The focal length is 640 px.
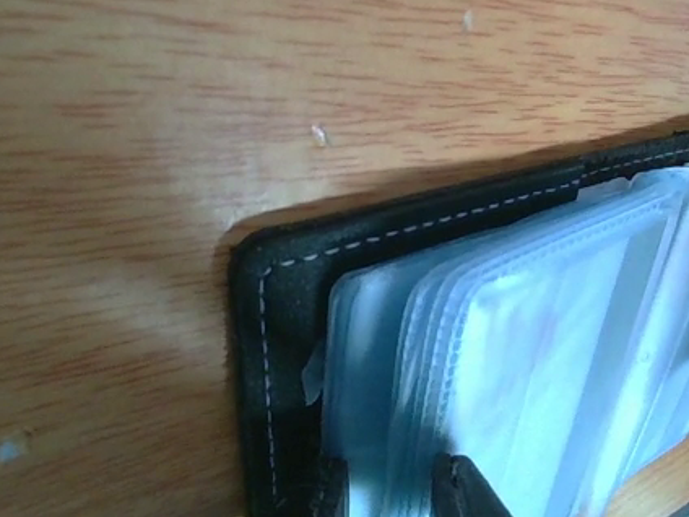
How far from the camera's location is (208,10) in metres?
0.059

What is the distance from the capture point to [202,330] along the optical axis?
0.248 ft

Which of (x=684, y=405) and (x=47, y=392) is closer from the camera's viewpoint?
(x=47, y=392)

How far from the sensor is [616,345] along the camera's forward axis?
115 millimetres

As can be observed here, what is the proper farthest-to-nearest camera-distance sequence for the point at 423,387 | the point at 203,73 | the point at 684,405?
the point at 684,405 > the point at 423,387 > the point at 203,73

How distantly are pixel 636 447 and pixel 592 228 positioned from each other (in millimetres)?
92

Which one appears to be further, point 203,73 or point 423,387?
point 423,387

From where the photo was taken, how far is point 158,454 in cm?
8.1

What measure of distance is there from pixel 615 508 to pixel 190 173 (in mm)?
193

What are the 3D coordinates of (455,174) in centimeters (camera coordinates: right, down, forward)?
(1.5, -1.2, 8.7)

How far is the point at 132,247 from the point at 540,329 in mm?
58

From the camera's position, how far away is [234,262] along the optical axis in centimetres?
7.3

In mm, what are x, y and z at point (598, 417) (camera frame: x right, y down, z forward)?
(52, 32, 126)

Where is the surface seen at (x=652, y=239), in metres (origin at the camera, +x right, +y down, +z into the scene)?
(0.052, -0.003, 0.104)

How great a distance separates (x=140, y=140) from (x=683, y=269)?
0.349 ft

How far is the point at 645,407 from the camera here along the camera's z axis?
0.144 m

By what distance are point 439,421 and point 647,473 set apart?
0.507 feet

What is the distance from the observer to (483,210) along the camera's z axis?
0.087m

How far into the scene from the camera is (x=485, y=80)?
3.25 inches

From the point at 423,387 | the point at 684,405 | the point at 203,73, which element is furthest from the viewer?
the point at 684,405

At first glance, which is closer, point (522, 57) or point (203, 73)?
point (203, 73)

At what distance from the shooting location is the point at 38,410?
6.9cm

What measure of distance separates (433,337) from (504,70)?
0.037 metres
